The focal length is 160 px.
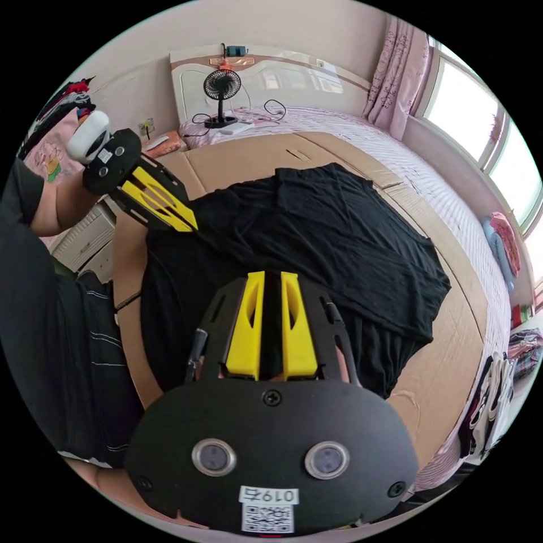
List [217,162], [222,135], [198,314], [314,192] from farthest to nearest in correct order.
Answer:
1. [222,135]
2. [217,162]
3. [314,192]
4. [198,314]

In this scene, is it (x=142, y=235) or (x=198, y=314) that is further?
(x=142, y=235)

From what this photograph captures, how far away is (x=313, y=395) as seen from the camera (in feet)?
0.145

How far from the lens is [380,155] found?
730 mm

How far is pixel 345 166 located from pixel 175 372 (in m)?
0.781

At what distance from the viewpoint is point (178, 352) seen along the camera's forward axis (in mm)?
196

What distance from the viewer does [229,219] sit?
29.9 centimetres

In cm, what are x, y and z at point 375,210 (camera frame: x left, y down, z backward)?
(-28.5, -18.0, -37.2)

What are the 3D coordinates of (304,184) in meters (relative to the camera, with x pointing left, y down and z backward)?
(-0.081, -0.237, -0.375)

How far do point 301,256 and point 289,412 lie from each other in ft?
0.812

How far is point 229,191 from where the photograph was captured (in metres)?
0.331

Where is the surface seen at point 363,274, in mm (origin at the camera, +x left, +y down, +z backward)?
(-167, -2, -269)

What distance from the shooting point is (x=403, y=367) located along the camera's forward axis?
0.631 feet

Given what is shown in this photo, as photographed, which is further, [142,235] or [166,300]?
[142,235]

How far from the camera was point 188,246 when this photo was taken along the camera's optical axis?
27.0 cm

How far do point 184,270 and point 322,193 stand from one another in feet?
1.204

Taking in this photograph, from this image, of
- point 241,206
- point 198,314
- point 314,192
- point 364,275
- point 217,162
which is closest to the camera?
point 198,314

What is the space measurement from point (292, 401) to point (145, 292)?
0.307 meters

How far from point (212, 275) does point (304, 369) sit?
0.743ft

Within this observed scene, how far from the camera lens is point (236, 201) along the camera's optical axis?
12.70 inches

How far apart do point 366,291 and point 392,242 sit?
183 mm

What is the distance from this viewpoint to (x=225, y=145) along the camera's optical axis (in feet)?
1.672

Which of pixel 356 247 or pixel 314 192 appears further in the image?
pixel 314 192
